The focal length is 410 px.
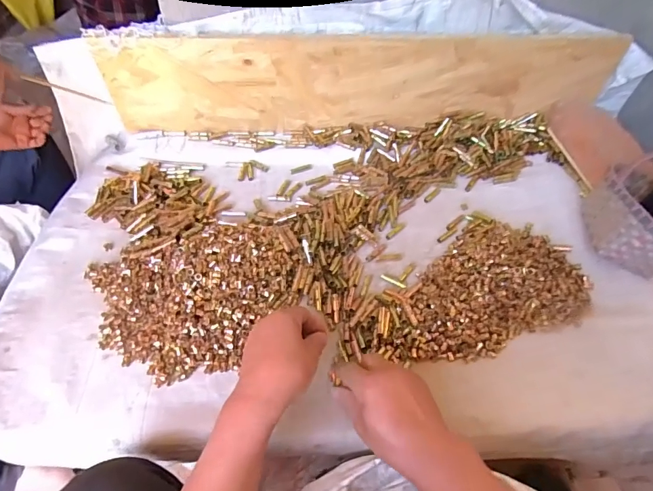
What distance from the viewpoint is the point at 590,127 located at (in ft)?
2.429

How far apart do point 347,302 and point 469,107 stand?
48.6 centimetres

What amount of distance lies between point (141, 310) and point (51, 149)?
1.840ft

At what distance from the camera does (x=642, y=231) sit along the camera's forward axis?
529 mm

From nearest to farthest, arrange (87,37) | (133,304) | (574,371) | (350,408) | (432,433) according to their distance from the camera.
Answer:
(432,433) → (350,408) → (574,371) → (133,304) → (87,37)

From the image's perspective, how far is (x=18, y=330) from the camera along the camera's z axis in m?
0.553

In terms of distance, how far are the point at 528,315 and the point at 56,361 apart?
0.617m

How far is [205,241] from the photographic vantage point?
0.610 m

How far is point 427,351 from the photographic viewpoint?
52.2 cm

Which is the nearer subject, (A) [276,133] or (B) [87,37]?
(B) [87,37]

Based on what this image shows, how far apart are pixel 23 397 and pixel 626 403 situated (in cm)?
71.7

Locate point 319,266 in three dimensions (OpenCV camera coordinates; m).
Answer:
(-0.010, 0.031, 0.597)

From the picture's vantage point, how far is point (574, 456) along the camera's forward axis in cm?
46.0

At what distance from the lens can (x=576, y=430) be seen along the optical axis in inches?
18.22

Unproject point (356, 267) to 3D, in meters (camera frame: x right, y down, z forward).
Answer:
(0.044, 0.032, 0.605)

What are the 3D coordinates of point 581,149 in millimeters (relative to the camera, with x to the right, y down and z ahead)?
(446, -168, 720)

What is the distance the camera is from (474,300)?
0.555m

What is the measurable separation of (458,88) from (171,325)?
0.637 metres

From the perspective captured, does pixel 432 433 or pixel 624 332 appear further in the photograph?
pixel 624 332

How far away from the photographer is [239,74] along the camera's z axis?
0.716 metres

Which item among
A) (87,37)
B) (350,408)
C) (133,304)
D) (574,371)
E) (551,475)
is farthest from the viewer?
(551,475)

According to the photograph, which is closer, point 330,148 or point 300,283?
point 300,283

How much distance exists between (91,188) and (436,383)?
661mm
